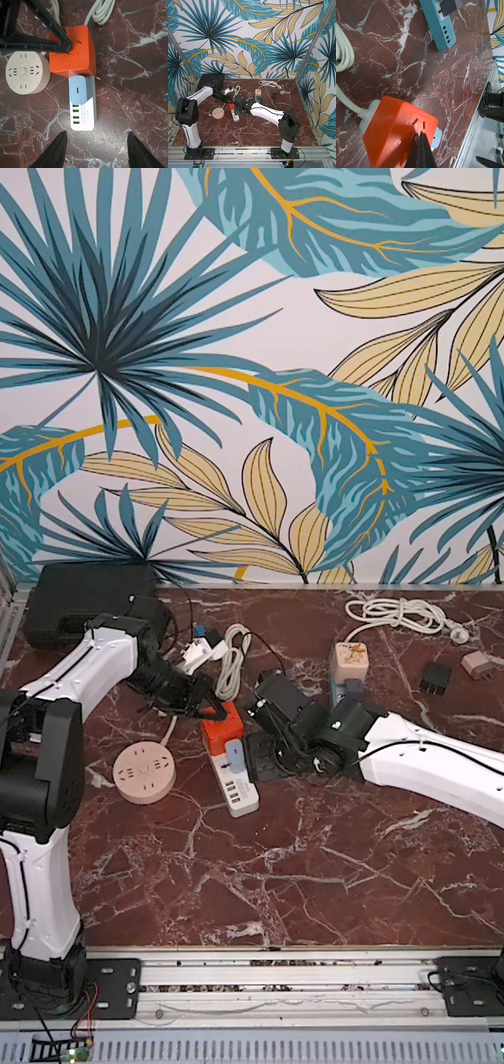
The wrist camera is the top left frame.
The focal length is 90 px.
[request] Is the orange cube socket at (x=74, y=58) on the left or right of the gripper as seen in the photo?
[reply] Left.
[request] Which of the white socket strip at (x=87, y=116) or the light blue plug at (x=78, y=89) is nearest the gripper's fingertips?
[reply] The light blue plug.
[request] In the direction the gripper is pointing, how far off is the orange cube socket at (x=74, y=58)?
[reply] Approx. 6.8 centimeters.
[request] What's the image-vertical offset of the orange cube socket at (x=74, y=58) from the gripper's line in the wrist camera?
[reply] 5.8 centimeters up.
